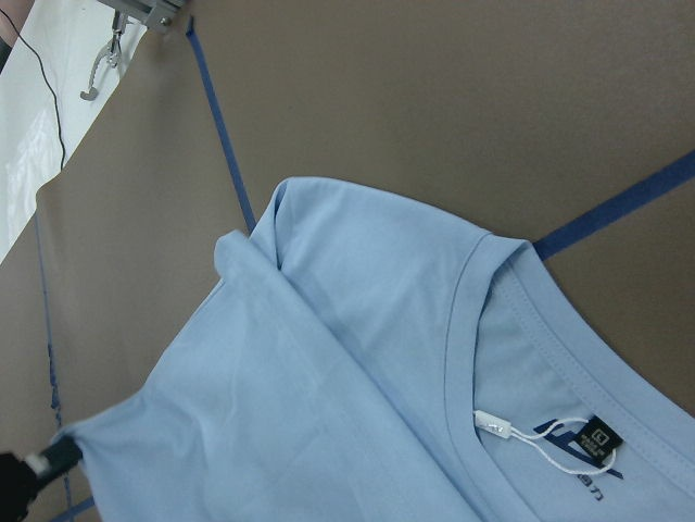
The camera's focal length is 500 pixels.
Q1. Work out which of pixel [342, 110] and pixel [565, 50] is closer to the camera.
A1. pixel [565, 50]

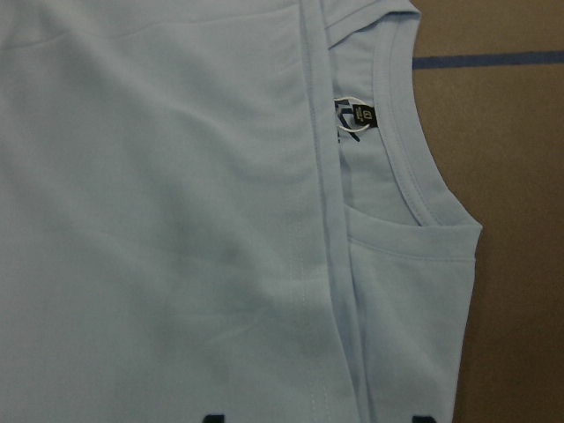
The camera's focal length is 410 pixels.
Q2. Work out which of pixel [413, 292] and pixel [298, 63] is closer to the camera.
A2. pixel [413, 292]

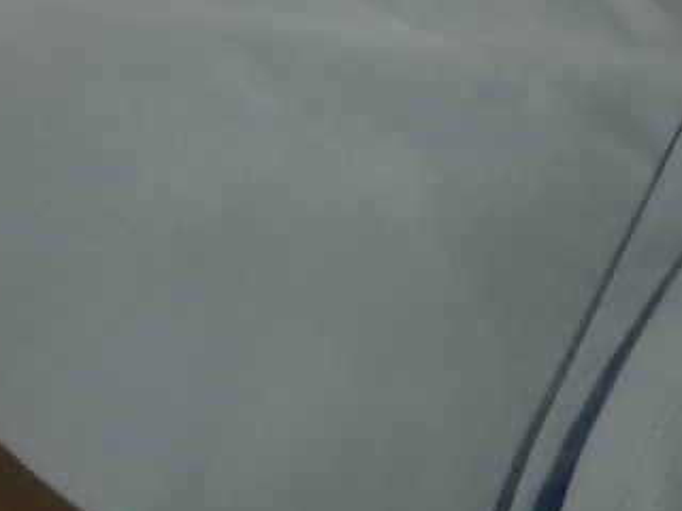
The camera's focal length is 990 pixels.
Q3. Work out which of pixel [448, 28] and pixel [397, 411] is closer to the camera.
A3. pixel [397, 411]

